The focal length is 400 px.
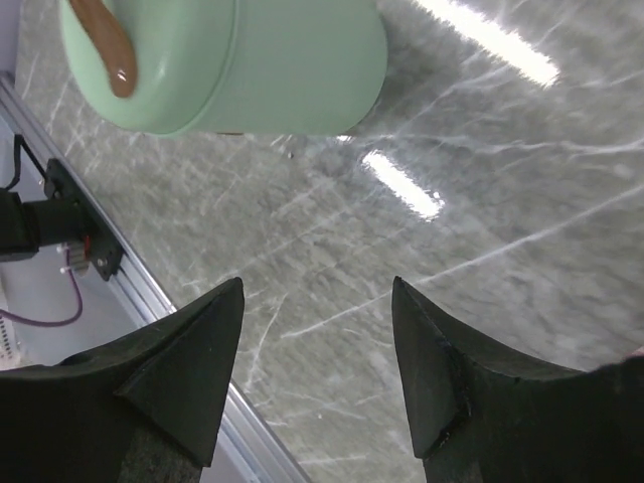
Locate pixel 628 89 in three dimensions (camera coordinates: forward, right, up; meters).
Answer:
(0.203, 0.156, 0.078)

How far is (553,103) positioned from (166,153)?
1.216ft

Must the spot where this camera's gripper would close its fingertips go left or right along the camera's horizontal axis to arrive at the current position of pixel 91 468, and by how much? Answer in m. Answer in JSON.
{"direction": "left", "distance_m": 0.032}

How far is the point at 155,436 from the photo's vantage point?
0.253 ft

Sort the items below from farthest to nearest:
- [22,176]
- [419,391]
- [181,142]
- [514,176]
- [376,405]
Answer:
[22,176] > [181,142] > [376,405] > [514,176] > [419,391]

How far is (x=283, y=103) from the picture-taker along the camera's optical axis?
0.211 meters

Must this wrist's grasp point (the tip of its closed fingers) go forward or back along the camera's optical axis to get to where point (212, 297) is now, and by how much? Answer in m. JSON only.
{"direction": "back", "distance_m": 0.026}

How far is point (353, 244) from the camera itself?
1.041 ft

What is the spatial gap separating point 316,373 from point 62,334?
1.899 ft

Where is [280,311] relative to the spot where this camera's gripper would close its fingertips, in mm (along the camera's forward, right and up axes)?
(231, -42, -51)

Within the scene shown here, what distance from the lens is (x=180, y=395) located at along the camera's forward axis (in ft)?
0.294

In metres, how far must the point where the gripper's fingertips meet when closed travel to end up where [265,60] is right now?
0.108

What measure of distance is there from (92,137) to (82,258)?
7.20 inches

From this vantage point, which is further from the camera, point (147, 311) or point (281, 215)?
point (147, 311)

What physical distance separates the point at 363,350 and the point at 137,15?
276 millimetres

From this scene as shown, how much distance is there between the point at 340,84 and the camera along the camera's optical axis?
0.238 metres

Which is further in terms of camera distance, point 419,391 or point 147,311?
point 147,311

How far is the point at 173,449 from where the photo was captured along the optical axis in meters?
0.085

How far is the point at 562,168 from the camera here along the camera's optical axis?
227mm

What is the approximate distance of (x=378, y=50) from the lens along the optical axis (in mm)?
259

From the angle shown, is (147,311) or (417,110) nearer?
(417,110)

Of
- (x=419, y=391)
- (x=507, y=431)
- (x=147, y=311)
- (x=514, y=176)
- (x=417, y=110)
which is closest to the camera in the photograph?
(x=507, y=431)

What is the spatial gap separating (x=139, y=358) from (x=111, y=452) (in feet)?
0.055

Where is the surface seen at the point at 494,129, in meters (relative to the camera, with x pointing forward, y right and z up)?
(0.243, 0.102, 0.068)

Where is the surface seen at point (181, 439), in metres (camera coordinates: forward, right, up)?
(0.090, -0.034, -0.046)

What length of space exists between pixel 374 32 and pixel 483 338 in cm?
22.5

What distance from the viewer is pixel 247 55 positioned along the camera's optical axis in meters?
0.170
